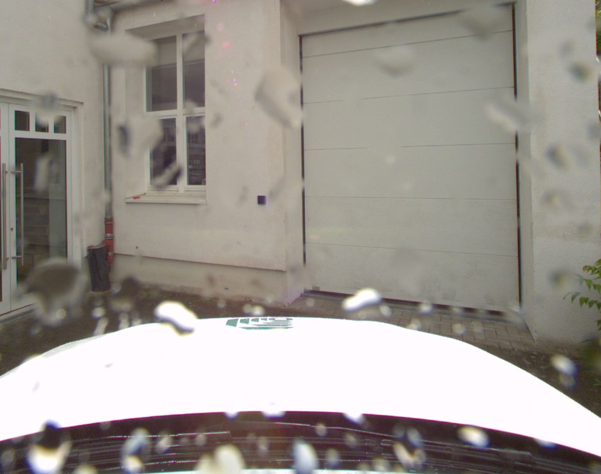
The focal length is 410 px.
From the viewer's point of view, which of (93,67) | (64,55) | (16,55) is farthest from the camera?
(93,67)

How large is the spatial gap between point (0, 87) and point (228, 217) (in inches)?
120

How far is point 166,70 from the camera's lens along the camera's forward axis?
6.51 m

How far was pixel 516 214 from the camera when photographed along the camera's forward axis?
15.4ft

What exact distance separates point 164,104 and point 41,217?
2717 mm

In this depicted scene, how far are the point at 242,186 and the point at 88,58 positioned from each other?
9.61ft

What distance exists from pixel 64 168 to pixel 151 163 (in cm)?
119

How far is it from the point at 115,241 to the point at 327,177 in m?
3.12

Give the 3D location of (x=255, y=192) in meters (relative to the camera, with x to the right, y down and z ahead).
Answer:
(-0.56, -0.54, 5.01)

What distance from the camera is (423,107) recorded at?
16.2 ft

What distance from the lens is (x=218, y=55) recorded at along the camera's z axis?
16.0 ft

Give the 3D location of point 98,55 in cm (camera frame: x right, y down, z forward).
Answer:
(-296, -259, 538)

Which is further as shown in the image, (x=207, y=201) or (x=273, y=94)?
(x=207, y=201)

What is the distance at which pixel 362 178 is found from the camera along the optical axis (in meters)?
5.29

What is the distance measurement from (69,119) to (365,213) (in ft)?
13.7

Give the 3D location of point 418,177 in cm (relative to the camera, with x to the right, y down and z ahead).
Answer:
(140, -72, 508)

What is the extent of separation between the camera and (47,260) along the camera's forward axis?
6.20m

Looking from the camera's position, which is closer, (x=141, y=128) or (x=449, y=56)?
(x=449, y=56)

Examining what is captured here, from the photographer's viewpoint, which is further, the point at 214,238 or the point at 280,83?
the point at 214,238

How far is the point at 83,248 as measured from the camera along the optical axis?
5.54 m

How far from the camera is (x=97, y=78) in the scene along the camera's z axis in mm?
5408

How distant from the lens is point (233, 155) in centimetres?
499

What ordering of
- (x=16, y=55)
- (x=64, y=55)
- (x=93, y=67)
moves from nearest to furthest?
1. (x=16, y=55)
2. (x=64, y=55)
3. (x=93, y=67)
